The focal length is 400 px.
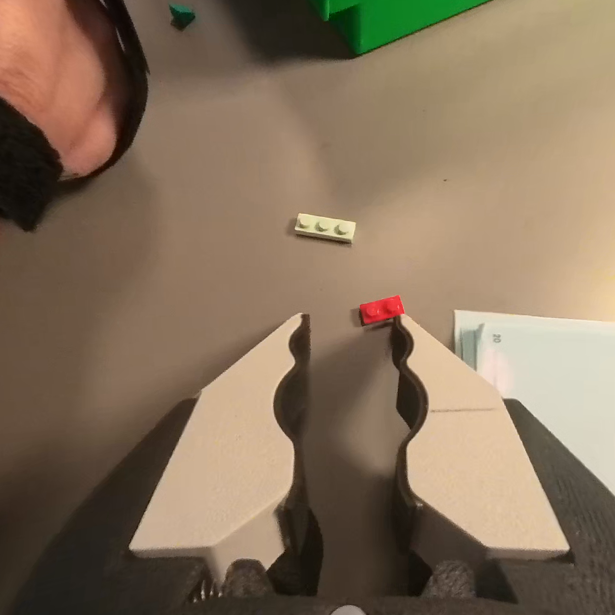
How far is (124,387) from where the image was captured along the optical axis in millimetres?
155

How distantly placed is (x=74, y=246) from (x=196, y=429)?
0.127m

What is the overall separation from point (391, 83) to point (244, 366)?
0.160 metres

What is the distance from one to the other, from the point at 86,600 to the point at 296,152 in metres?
0.173

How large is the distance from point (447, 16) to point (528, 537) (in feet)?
0.761

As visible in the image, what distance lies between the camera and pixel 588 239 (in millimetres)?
158

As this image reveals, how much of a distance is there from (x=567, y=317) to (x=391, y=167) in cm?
9.7

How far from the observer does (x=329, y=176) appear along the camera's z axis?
182mm

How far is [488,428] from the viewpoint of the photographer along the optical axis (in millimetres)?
79

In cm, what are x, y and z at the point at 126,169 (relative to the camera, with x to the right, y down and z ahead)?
(-7.6, -5.8, 19.3)

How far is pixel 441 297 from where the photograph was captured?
0.155m

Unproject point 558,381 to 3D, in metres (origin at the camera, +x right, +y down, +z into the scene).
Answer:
(0.087, 0.025, 0.125)

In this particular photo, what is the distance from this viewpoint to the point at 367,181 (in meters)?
0.179

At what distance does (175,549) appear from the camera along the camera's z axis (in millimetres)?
62

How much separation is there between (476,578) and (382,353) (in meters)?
0.095

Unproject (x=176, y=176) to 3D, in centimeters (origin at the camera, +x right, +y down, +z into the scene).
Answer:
(-5.4, -5.5, 18.9)

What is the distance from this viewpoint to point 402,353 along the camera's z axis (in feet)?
0.389

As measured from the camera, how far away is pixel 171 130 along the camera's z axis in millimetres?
199
